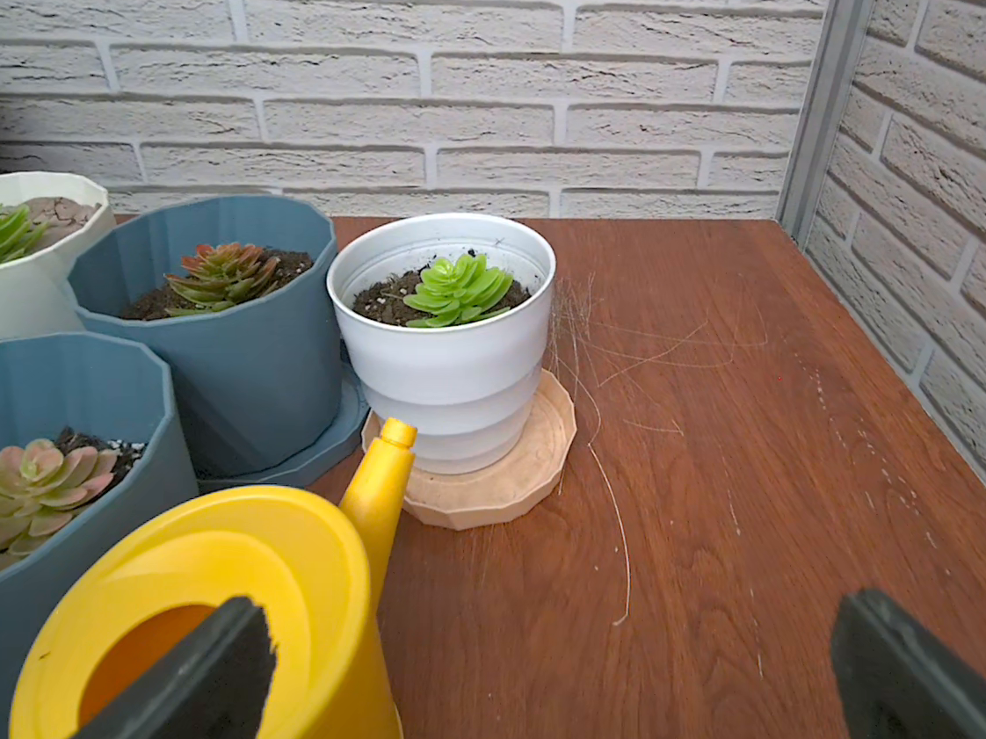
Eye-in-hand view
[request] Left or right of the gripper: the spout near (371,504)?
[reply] The lateral correction needed for the spout near (371,504) is to the left.
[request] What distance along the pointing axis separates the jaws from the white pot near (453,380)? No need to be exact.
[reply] Along the gripper's pointing direction, the white pot near (453,380) lies ahead of the fingertips by 0.19 meters.
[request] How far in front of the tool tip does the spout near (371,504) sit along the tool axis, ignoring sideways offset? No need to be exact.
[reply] Moving straight along its axis, the tool tip reaches the level of the spout near (371,504) after 0.11 meters.
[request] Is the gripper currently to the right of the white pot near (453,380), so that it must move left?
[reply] Yes.
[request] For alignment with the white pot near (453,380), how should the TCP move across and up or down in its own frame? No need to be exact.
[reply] The sideways and vertical offset from the gripper's axis to the white pot near (453,380) is 0.06 meters left and 0.09 meters down.
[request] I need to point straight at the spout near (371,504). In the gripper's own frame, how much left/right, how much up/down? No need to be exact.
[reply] The sideways and vertical offset from the gripper's axis to the spout near (371,504) is 0.07 meters left and 0.08 meters down.
